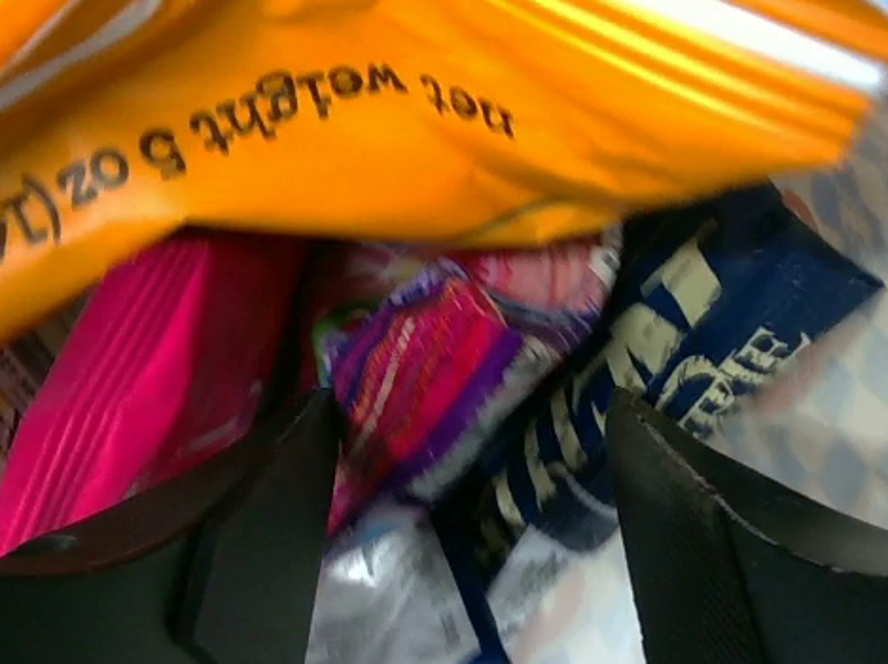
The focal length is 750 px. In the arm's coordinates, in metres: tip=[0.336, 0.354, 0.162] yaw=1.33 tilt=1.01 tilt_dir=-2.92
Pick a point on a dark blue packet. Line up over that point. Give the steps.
Dark blue packet: pixel (650, 352)
Spot straight below the gripper: (468, 396)
Gap right in the image ≈ 0.032 m
Gap up in the image ≈ 0.009 m
Image right, in the arm's axes = (cos(yaw), sin(yaw)) = (cos(1.33), sin(1.33)) = (0.238, 0.971)
Image up, in the arm's axes = (-sin(yaw), cos(yaw)) = (-0.971, 0.238)
Move = gap right * image right + gap up * image up = 0.032 * (0.238, 0.971) + 0.009 * (-0.971, 0.238) = (-0.001, 0.033) m
Goal = tip + move = (0.336, 0.354) + (-0.001, 0.033) = (0.335, 0.387) m
Distance to move = sqrt((-0.001)^2 + 0.033^2) = 0.033 m
Lined up already (within 0.02 m)? 0.033 >= 0.02, so no
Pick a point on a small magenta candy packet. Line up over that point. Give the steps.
Small magenta candy packet: pixel (432, 362)
Spot straight below the gripper: (468, 396)
Gap right in the image ≈ 0.007 m (measured in the arm's xy plane; from this camera angle, the point appears left of the landing spot)
Gap up in the image ≈ 0.008 m
Image right, in the arm's axes = (cos(yaw), sin(yaw)) = (cos(1.33), sin(1.33)) = (0.238, 0.971)
Image up, in the arm's axes = (-sin(yaw), cos(yaw)) = (-0.971, 0.238)
Move = gap right * image right + gap up * image up = 0.007 * (0.238, 0.971) + 0.008 * (-0.971, 0.238) = (-0.006, 0.009) m
Goal = tip + move = (0.336, 0.354) + (-0.006, 0.009) = (0.330, 0.363) m
Distance to move = sqrt((-0.006)^2 + 0.009^2) = 0.011 m
Lined up already (within 0.02 m)? 0.011 < 0.02, so yes
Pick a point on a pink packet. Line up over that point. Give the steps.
Pink packet: pixel (120, 390)
Spot straight below the gripper: (468, 396)
Gap right in the image ≈ -0.022 m
Gap up in the image ≈ 0.005 m
Image right, in the arm's axes = (cos(yaw), sin(yaw)) = (cos(1.33), sin(1.33)) = (0.238, 0.971)
Image up, in the arm's axes = (-sin(yaw), cos(yaw)) = (-0.971, 0.238)
Move = gap right * image right + gap up * image up = -0.022 * (0.238, 0.971) + 0.005 * (-0.971, 0.238) = (-0.010, -0.020) m
Goal = tip + move = (0.336, 0.354) + (-0.010, -0.020) = (0.326, 0.334) m
Distance to move = sqrt((-0.010)^2 + (-0.020)^2) = 0.022 m
Lined up already (within 0.02 m)? 0.022 >= 0.02, so no
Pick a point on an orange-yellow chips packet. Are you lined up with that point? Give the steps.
Orange-yellow chips packet: pixel (328, 87)
Spot straight below the gripper: (468, 396)
Gap right in the image ≈ 0.008 m (measured in the arm's xy plane; from this camera angle, the point appears left of the landing spot)
Gap up in the image ≈ 0.049 m
Image right, in the arm's axes = (cos(yaw), sin(yaw)) = (cos(1.33), sin(1.33)) = (0.238, 0.971)
Image up, in the arm's axes = (-sin(yaw), cos(yaw)) = (-0.971, 0.238)
Move = gap right * image right + gap up * image up = 0.008 * (0.238, 0.971) + 0.049 * (-0.971, 0.238) = (-0.046, 0.019) m
Goal = tip + move = (0.336, 0.354) + (-0.046, 0.019) = (0.290, 0.373) m
Distance to move = sqrt((-0.046)^2 + 0.019^2) = 0.050 m
Lined up (within 0.02 m)? 0.050 >= 0.02, so no
